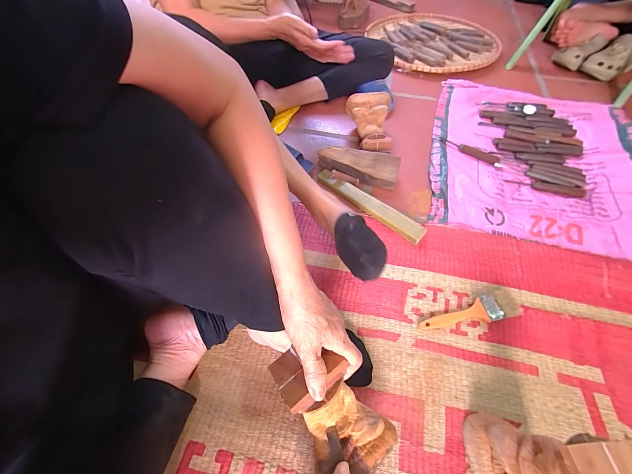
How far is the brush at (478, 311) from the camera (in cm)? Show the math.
Opposite edges: (418, 325), (515, 299)
True size across the view ≈ 18.0 cm
Size in pixels = √((515 − 418)² + (325 − 299)²) = 100 px
Focal length ≈ 290 px
Depth = focal length × true size / size in pixels = 290 × 18.0 / 100 = 52.2 cm
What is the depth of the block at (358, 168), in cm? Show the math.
Opposite edges: (318, 158), (398, 171)
True size across the view ≈ 19.6 cm
Size in pixels = √((398 − 318)² + (171 − 158)²) = 81 px
Depth = focal length × true size / size in pixels = 290 × 19.6 / 81 = 70.2 cm
